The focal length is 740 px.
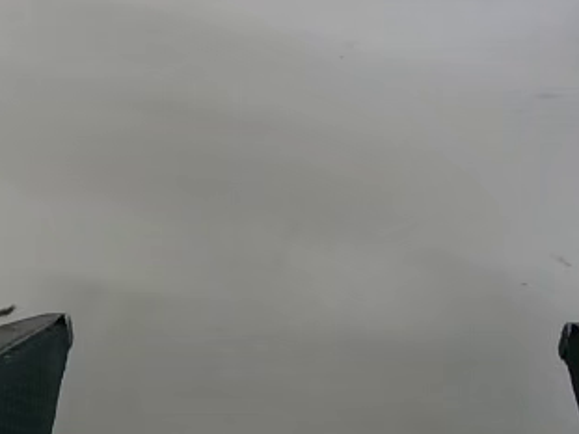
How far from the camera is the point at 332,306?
129mm

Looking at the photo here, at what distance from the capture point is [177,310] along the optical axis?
0.125 meters

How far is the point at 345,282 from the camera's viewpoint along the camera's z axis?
0.436 ft

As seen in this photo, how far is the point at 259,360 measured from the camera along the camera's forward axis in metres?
0.119

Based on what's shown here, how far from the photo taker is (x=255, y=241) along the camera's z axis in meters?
0.139

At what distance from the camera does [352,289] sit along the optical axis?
13.2cm
